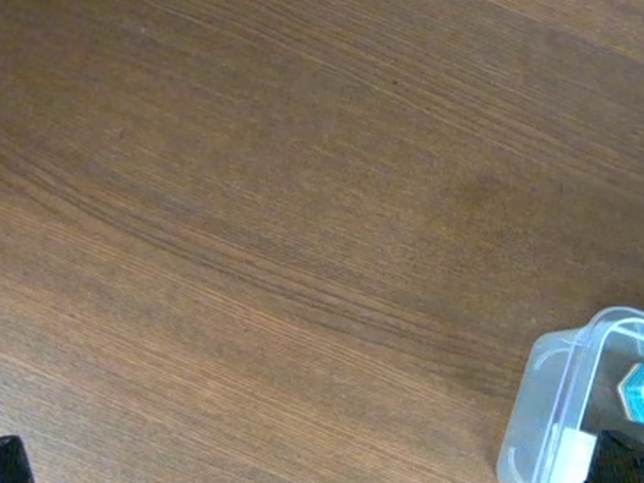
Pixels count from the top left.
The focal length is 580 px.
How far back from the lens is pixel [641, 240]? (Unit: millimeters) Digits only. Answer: 414
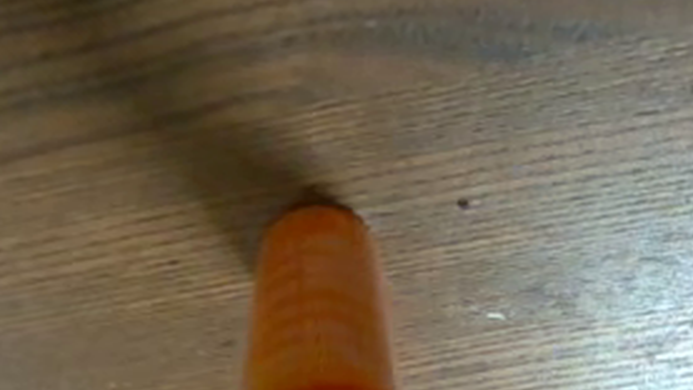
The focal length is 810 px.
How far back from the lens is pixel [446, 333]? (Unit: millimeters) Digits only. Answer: 196
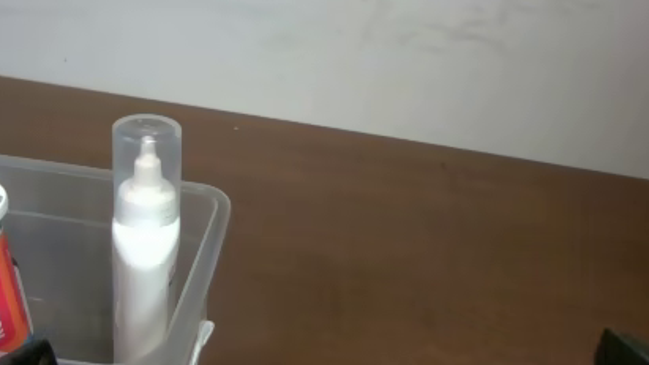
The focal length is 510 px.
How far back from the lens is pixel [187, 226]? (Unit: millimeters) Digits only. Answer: 270
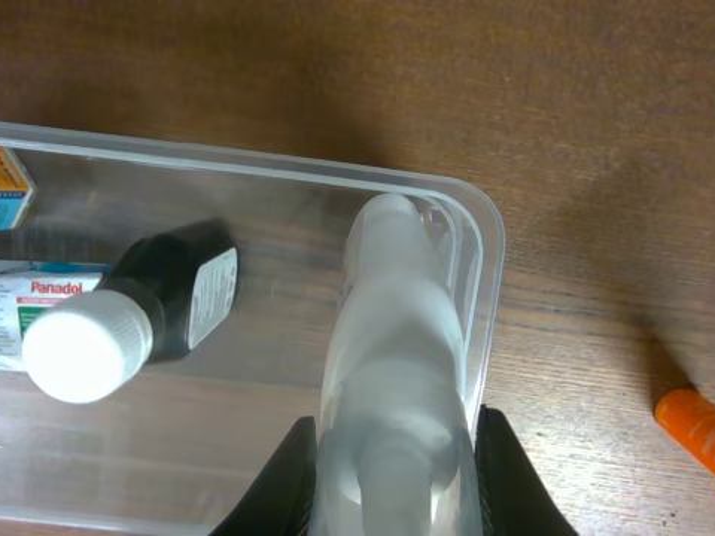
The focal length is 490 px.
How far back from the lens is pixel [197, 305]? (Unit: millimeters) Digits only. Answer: 190
